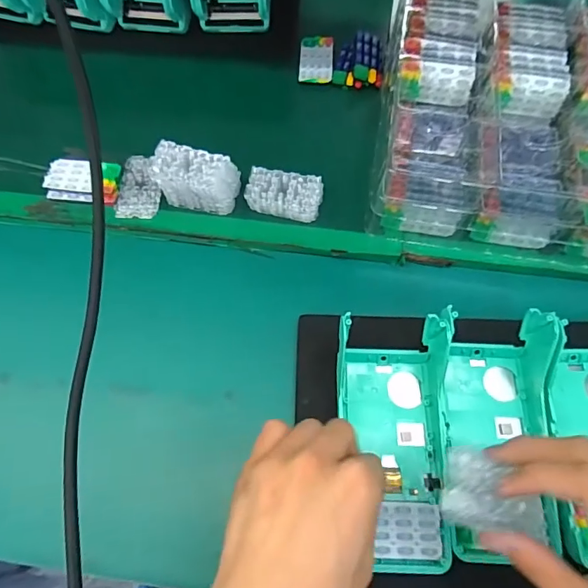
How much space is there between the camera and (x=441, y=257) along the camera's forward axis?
0.411 m

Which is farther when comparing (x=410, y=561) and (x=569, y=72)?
(x=569, y=72)

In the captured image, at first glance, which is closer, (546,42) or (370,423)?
(370,423)

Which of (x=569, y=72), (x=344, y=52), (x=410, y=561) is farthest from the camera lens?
(x=344, y=52)

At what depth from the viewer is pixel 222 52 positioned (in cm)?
55.5

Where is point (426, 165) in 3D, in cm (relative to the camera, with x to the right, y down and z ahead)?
(11.9, -11.6, 40.8)

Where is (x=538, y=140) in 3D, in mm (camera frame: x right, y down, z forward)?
(224, -141, 415)

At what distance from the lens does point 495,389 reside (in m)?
0.360

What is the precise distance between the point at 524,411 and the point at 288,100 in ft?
1.395

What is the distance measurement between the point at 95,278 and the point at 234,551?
5.87 inches

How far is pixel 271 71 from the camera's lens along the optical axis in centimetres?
55.3

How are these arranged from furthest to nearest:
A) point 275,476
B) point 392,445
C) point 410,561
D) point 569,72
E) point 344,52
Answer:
1. point 344,52
2. point 569,72
3. point 392,445
4. point 410,561
5. point 275,476

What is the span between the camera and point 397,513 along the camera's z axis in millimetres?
323

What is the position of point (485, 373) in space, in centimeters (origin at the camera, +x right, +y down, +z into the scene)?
(15.4, 6.4, 36.4)

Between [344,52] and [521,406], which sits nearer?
[521,406]

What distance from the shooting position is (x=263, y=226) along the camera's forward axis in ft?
1.411

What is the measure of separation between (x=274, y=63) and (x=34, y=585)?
0.674m

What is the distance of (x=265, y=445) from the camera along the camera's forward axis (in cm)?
25.5

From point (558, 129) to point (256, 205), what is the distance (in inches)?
11.31

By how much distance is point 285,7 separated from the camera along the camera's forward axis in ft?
1.753

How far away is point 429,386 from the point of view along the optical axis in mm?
358

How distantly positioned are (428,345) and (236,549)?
0.676 ft

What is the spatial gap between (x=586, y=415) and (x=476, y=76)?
0.305m
